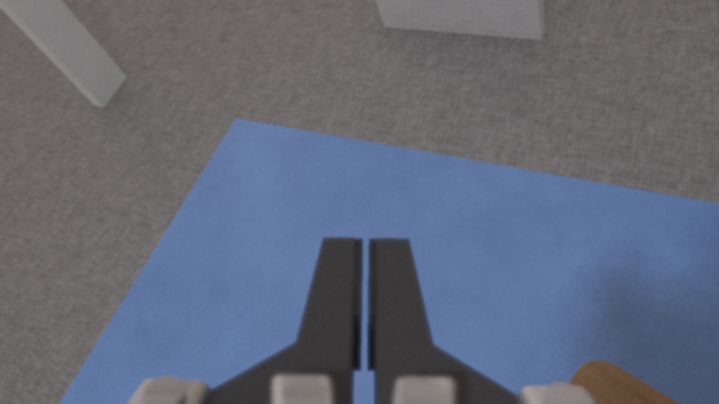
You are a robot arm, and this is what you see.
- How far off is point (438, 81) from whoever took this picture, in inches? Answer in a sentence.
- In camera coordinates, point (438, 81) has a depth of 71.1 inches.
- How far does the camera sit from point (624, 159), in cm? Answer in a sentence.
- Point (624, 159) sits 149.3 centimeters from the camera.
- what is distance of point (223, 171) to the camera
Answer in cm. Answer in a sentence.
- Relative to the camera, point (223, 171) sits at a depth of 52.7 centimeters.
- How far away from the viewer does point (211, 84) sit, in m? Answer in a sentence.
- The distance from the camera to point (211, 84) is 2.099 meters.
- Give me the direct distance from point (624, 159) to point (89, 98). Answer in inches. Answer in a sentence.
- The distance of point (624, 159) from point (89, 98) is about 69.1 inches.
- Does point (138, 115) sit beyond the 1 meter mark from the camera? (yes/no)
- Yes
